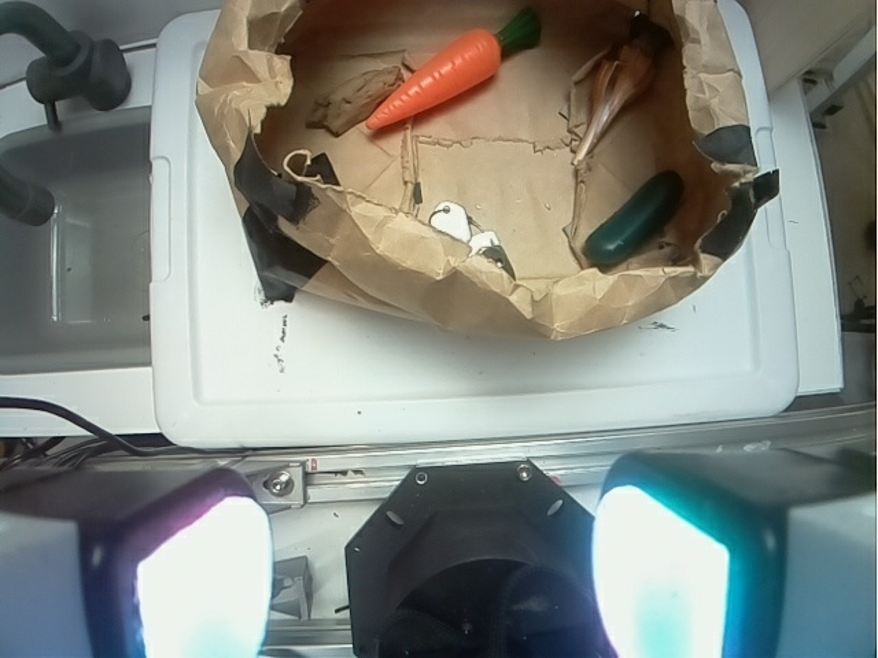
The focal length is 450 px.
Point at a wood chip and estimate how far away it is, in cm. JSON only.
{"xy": [356, 93], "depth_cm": 29.3}
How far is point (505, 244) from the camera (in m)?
0.29
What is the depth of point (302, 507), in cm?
28.3
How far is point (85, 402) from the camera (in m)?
0.29
